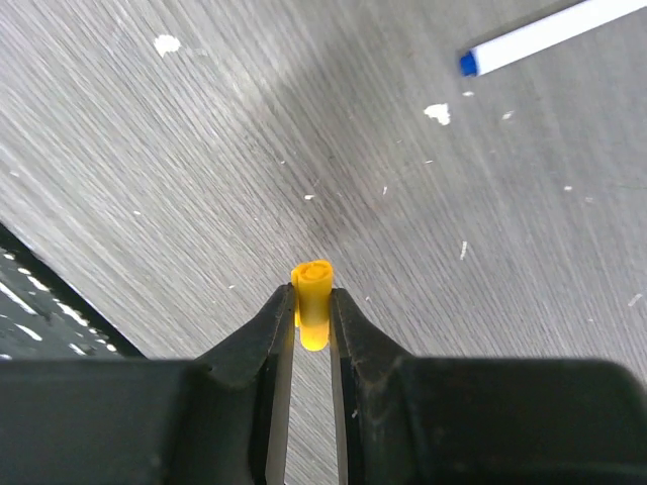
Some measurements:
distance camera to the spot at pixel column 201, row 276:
7.7 inches
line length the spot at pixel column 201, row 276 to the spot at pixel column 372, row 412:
6.3 inches
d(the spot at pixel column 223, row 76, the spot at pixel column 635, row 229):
7.6 inches
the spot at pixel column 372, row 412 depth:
1.9 inches
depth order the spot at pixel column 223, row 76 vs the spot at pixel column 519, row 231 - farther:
the spot at pixel column 519, row 231
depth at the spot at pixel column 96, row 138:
6.4 inches
